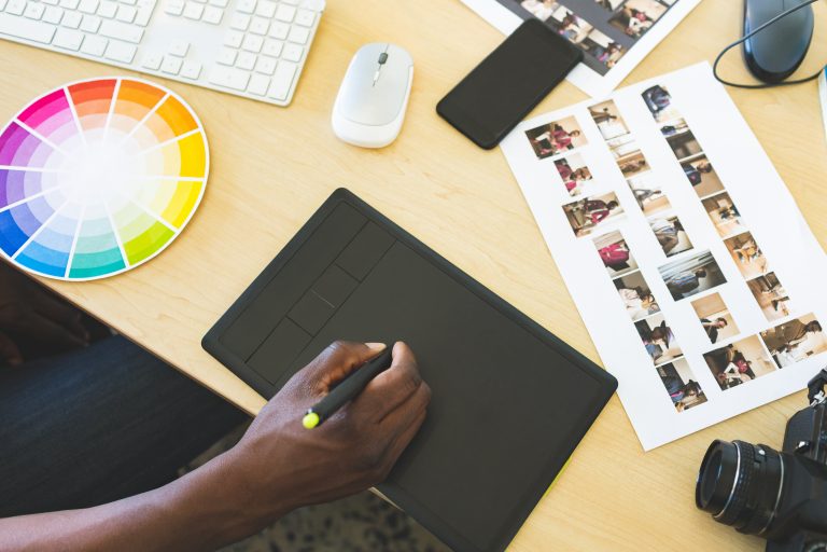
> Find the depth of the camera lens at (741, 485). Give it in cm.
70.3 cm or so.
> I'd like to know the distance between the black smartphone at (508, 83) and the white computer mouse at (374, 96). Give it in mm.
128 mm or so.
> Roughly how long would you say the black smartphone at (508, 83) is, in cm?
Roughly 12.9 cm.
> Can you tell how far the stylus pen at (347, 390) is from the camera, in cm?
The camera is 69.2 cm from the stylus pen at (347, 390).
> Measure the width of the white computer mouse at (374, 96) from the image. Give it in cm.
6.1 cm or so.
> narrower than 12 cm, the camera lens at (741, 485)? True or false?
True
